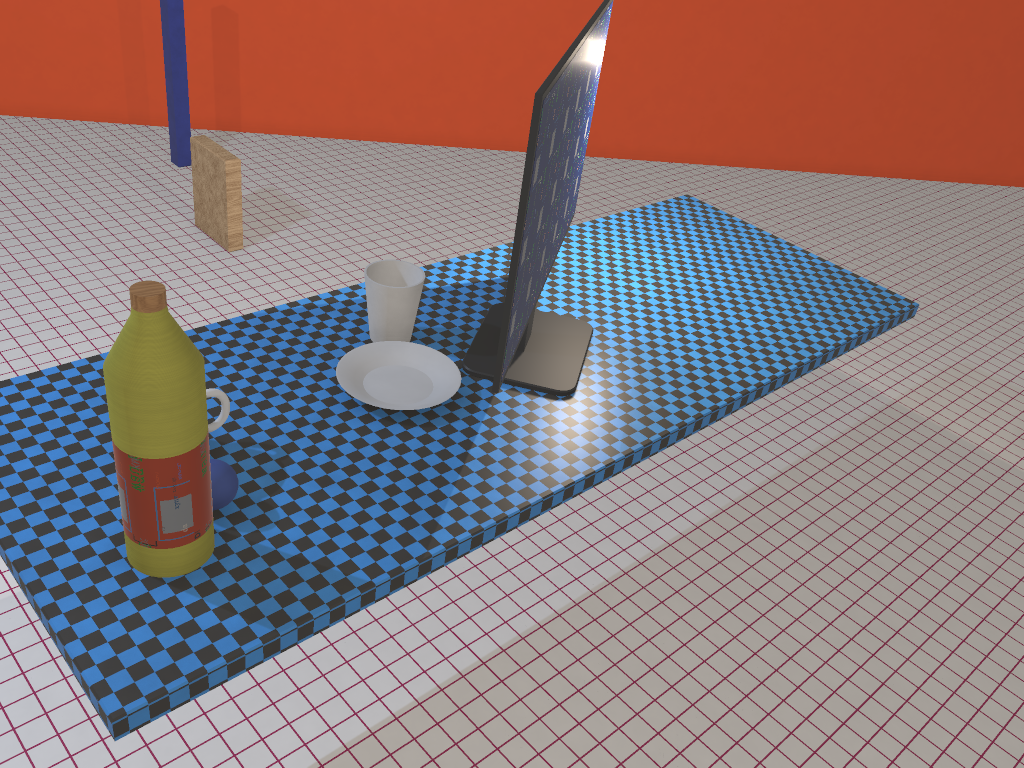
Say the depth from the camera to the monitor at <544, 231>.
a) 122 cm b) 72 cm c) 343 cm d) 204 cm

a)

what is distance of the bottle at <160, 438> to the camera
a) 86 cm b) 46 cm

a)

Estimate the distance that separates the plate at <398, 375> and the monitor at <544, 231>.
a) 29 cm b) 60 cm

a)

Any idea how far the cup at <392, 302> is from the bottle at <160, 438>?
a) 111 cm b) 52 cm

b)

